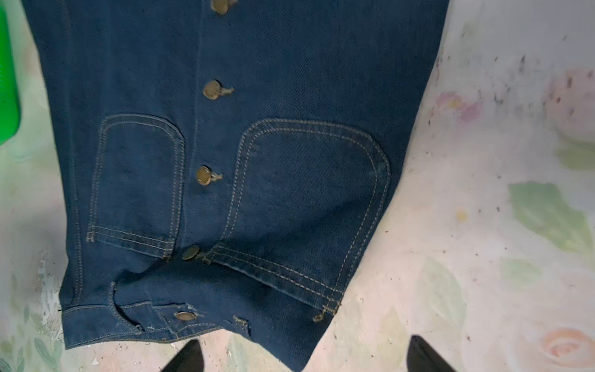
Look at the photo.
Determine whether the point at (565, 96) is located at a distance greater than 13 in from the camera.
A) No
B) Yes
A
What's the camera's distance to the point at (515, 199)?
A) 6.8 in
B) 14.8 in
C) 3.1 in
A
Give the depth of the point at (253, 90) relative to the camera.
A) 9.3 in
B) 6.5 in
A
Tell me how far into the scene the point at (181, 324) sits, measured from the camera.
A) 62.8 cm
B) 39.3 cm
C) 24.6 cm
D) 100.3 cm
C
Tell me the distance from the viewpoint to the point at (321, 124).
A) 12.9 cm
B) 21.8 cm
B
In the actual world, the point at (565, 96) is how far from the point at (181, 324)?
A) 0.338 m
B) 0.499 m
A
